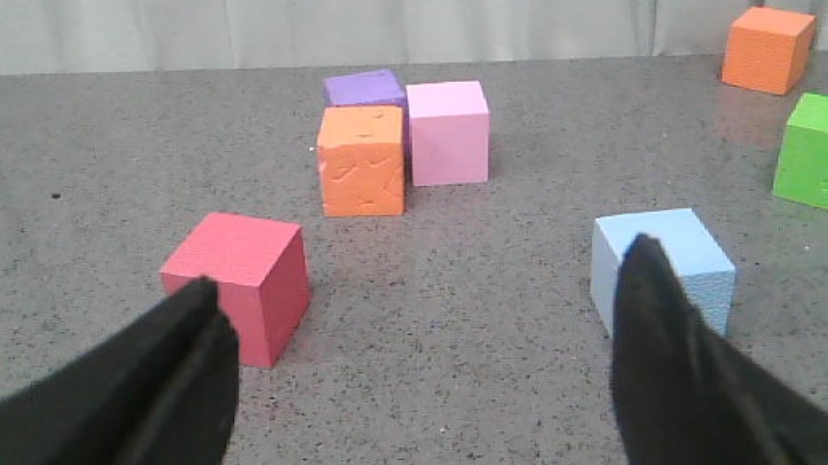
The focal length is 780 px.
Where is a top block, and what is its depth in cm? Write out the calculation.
Position in the image: (769, 40)
Opposite edges: (760, 91), (776, 11)
Span in the image = √((776 − 760)² + (91 − 11)²) = 82 px
Real span ≈ 7.7 cm
Depth = focal length × real span / span in the image = 780 × 7.7 / 82 = 73.2 cm
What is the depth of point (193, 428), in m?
0.09
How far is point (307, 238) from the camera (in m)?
0.56
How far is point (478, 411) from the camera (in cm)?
42.0
